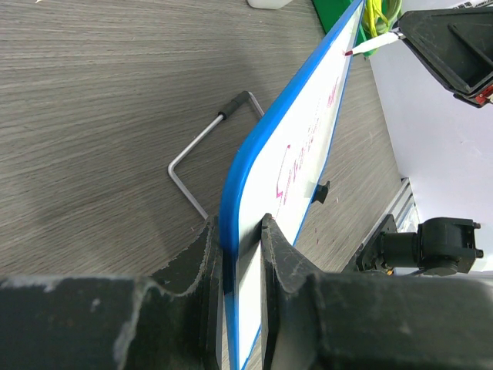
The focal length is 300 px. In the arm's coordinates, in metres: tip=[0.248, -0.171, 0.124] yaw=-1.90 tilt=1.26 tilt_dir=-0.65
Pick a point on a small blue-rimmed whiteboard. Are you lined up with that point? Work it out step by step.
Small blue-rimmed whiteboard: pixel (278, 165)
Going straight down, the gripper lands at: (133, 238)
Offset right in the picture: about 0.002 m
Offset up in the picture: about 0.025 m
Picture right, in the arm's axes = (cos(yaw), sin(yaw)) = (cos(-1.90), sin(-1.90)) = (-0.323, -0.946)
Picture up, in the arm's axes = (-sin(yaw), cos(yaw)) = (0.946, -0.323)
Move = offset right * picture right + offset up * picture up = 0.002 * (-0.323, -0.946) + 0.025 * (0.946, -0.323) = (0.023, -0.010) m
New position = tip + move = (0.248, -0.171) + (0.023, -0.010) = (0.271, -0.181) m
Distance to move = sqrt(0.023^2 + (-0.010)^2) = 0.025 m
Lined up (within 0.02 m)? 0.025 >= 0.02, so no
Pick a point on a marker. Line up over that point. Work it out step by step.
Marker: pixel (389, 38)
Going straight down, the gripper lands at: (133, 238)
Offset right in the picture: about 0.133 m
Offset up in the picture: about 0.165 m
Picture right, in the arm's axes = (cos(yaw), sin(yaw)) = (cos(-1.90), sin(-1.90)) = (-0.323, -0.946)
Picture up, in the arm's axes = (-sin(yaw), cos(yaw)) = (0.946, -0.323)
Move = offset right * picture right + offset up * picture up = 0.133 * (-0.323, -0.946) + 0.165 * (0.946, -0.323) = (0.113, -0.179) m
New position = tip + move = (0.248, -0.171) + (0.113, -0.179) = (0.361, -0.350) m
Distance to move = sqrt(0.113^2 + (-0.179)^2) = 0.212 m
Lined up to begin with (within 0.02 m)? 0.212 >= 0.02, so no
